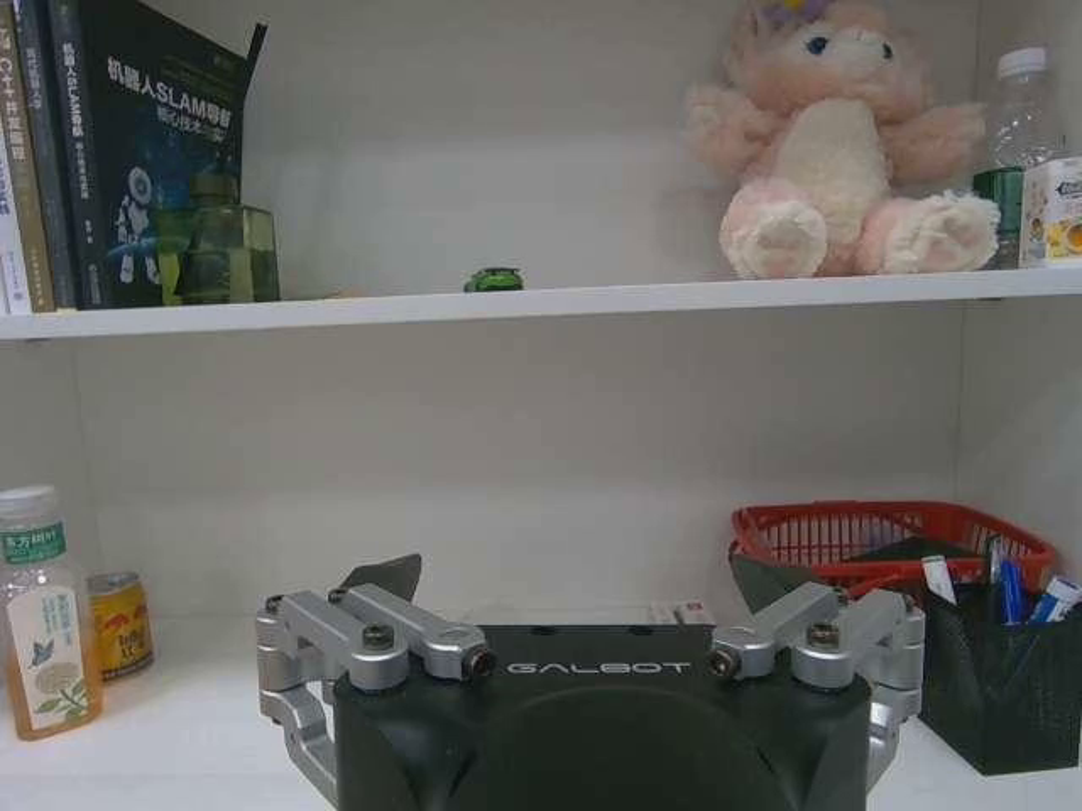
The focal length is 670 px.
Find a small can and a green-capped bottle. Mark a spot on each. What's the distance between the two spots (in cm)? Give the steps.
Small can: at (119, 624), depth ≈ 62.7 cm
Green-capped bottle: at (43, 617), depth ≈ 53.7 cm
Difference across the image ≈ 3.4 cm
Depth difference = 62.7 - 53.7 = 9.0 cm
Distance = sqrt(difference across the image^2 + depth difference^2) = sqrt(3.4^2 + 9.0^2) = 9.6 cm
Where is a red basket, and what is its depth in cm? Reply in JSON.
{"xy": [888, 533], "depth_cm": 71.5}
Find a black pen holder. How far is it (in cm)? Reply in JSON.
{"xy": [998, 685], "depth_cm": 45.3}
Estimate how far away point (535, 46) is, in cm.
66.6
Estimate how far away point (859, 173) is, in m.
0.541
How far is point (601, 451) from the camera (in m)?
0.725
